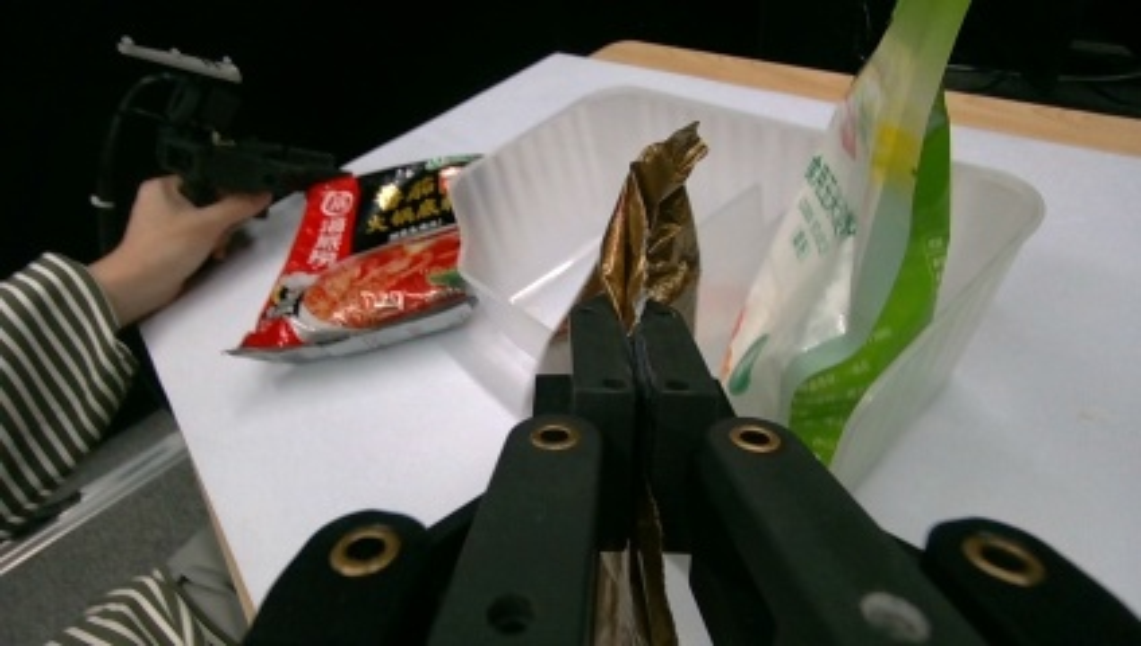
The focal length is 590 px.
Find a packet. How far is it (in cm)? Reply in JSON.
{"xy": [840, 300], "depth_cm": 16.8}
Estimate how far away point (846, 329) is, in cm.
16.5
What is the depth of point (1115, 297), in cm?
27.3
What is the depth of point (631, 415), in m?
0.080
